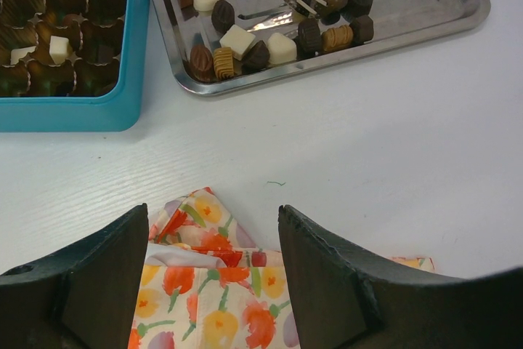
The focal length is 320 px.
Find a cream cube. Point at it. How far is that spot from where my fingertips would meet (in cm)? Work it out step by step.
Where the fingertips would meet: at (212, 211), depth ≈ 15.0 cm
Cream cube: at (237, 39), depth ≈ 31.7 cm
Forward = object depth - fingertip depth = 31.7 - 15.0 = 16.7 cm
Right of the fingertips ≈ 2.3 cm
Down from the fingertips ≈ -15.4 cm
Distance = √(forward² + right² + down²) = √(16.7² + 2.3² + (-15.4)²) = 22.8 cm
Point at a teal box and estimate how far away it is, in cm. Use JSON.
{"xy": [104, 113], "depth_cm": 27.4}
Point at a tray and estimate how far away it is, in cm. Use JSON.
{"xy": [410, 21], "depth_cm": 34.1}
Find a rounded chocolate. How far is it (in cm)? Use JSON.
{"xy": [222, 16], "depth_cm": 33.1}
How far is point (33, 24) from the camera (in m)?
0.311
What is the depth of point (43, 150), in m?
0.308
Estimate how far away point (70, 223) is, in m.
0.287
